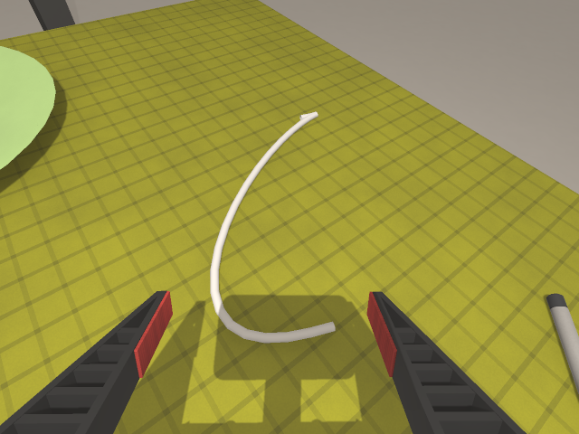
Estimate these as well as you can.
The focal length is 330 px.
The real-world distance between the surface at column 410, row 28 and the surface at column 304, row 23 is approximately 0.61 m.
Looking through the camera, the surface at column 517, row 218 is about 0.24 m away.
Of the surface at column 348, row 258 and the surface at column 473, row 114, nearest the camera position is the surface at column 348, row 258.
By my estimate, the surface at column 410, row 28 is 1.92 m from the camera.
Measured from the camera, the surface at column 304, row 23 sits behind the surface at column 264, row 231 by 1.66 m.
The camera is separated from the surface at column 424, row 98 by 1.47 m.
The segment joining the surface at column 473, row 114 and the surface at column 264, row 231 has a length of 1.50 m.
